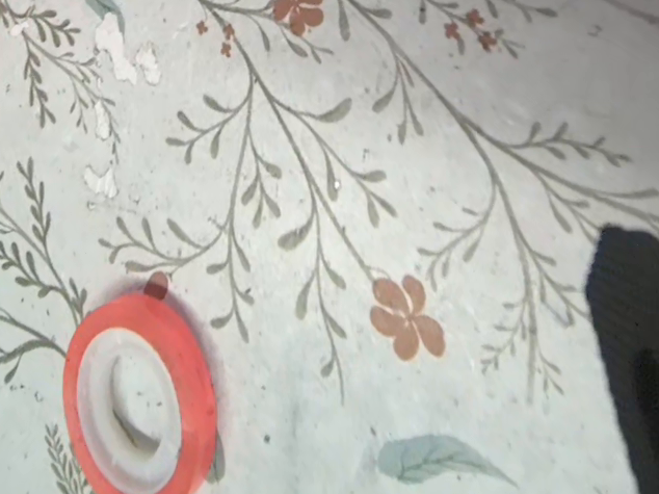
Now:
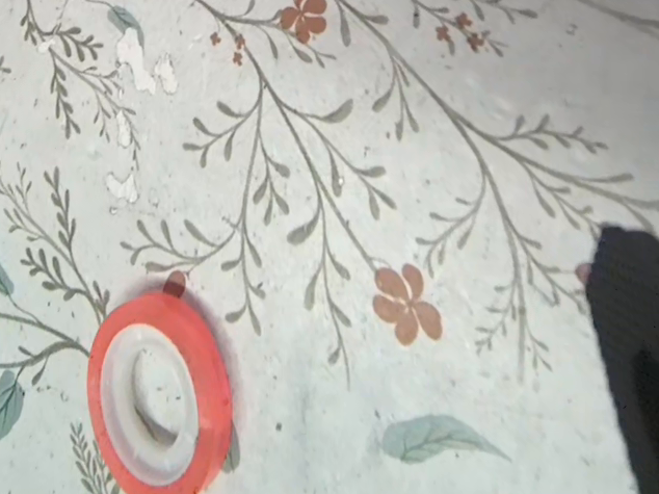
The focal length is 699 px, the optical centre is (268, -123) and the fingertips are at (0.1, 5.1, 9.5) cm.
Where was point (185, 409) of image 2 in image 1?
[167, 416]
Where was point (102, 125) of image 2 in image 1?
[79, 115]
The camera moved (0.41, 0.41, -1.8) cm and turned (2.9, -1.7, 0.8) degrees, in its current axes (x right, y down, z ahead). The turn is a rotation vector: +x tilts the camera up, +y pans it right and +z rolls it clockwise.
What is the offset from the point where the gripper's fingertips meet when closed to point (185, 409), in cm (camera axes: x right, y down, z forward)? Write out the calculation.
In image 1: (167, 416)
Lens distortion: small
Without the rotation = (167, 416) rotated by (-2.9, 1.7, -0.8) degrees = (192, 474)
Shift in y = 474 - 409 = 65 px
Pixels from centre = 474 - (-123) = 597 px
Depth = (focal length × move down - pixels from centre × move ahead) / shift = (699 × 0.41 - 597 × (-1.8)) / 65 = (286.59 - (-1074.6)) / 65 = 1361.19 / 65 = 20.9 cm
Right of the camera ≈ -2.5 cm
Down from the camera ≈ 14.9 cm
From the fingertips = (right, down, depth) - fingertips = (-2.5, 14.9, 20.9) - (0.1, 5.1, 9.5) = (-2.6, 9.8, 11.4) cm
Would closing now pinch that exact spot? no
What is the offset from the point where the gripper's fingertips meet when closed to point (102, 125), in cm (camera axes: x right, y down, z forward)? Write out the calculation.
In image 1: (79, 115)
Lens distortion: small
Without the rotation = (79, 115) rotated by (-2.9, 1.7, -0.8) degrees = (101, 156)
Shift in y = 156 - 125 = 31 px
Pixels from centre = 156 - (-123) = 279 px
Depth = (focal length × move down - pixels from centre × move ahead) / shift = (699 × 0.41 - 279 × (-1.8)) / 31 = (286.59 - (-502.2)) / 31 = 788.79 / 31 = 25.4 cm
Right of the camera ≈ -6.1 cm
Down from the camera ≈ 8.4 cm
From the fingertips = (right, down, depth) - fingertips = (-6.1, 8.4, 25.4) - (0.1, 5.1, 9.5) = (-6.2, 3.3, 15.9) cm
Would closing now pinch that exact spot? no
